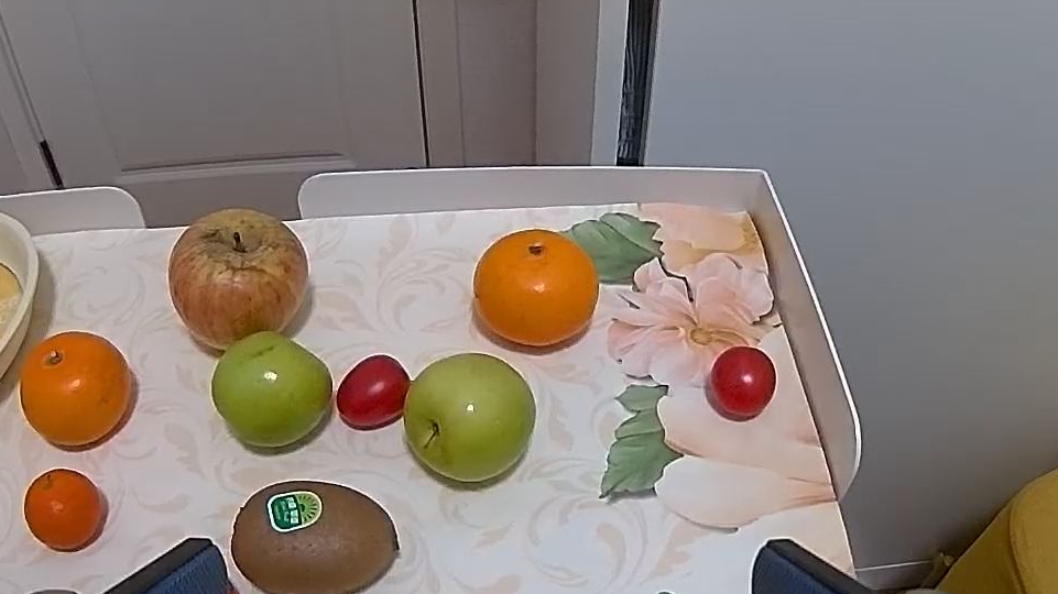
Moving the kiwi over to the green apple at (x=469, y=408) requires a horizontal shift in the frame to the right.
Carrying the green apple at (x=469, y=408) to the red-yellow apple at (x=237, y=274) means a horizontal move to the left in the frame.
The way the red-yellow apple at (x=237, y=274) must go, vertically in the frame, to land at the green apple at (x=469, y=408) is down.
the on-screen vertical direction for getting the red-yellow apple at (x=237, y=274) to the kiwi is down
